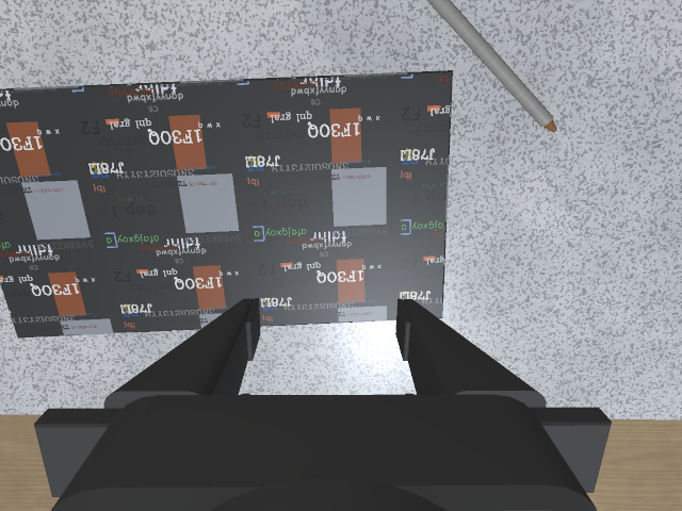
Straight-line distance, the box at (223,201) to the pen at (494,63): 15.7 centimetres.
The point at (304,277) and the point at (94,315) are 10.1 centimetres apart.
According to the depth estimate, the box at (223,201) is 19.4 centimetres from the camera.
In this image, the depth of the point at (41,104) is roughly 17.9 centimetres.
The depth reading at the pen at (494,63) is 23.3 centimetres.
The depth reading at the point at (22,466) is 108.2 centimetres.
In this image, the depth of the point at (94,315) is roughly 21.1 centimetres.
